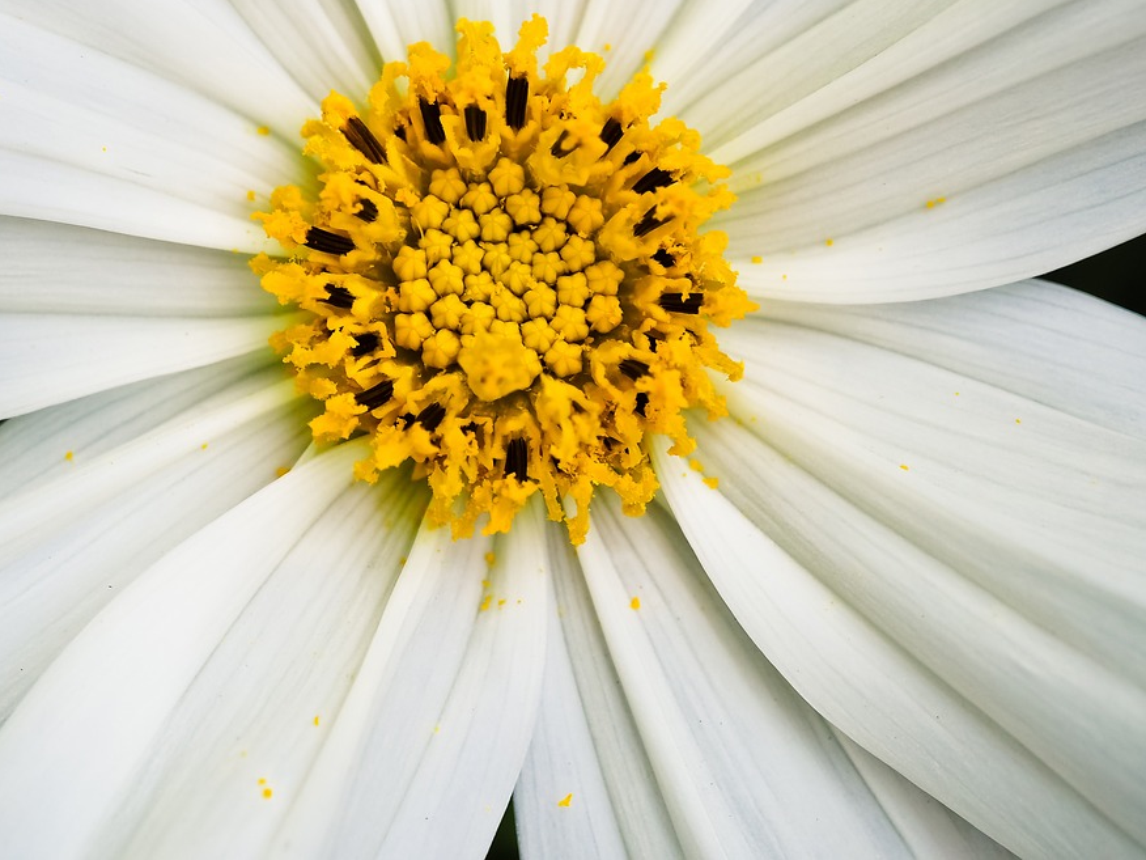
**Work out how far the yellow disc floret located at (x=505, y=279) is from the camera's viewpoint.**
It's roughly 61 millimetres from the lens.

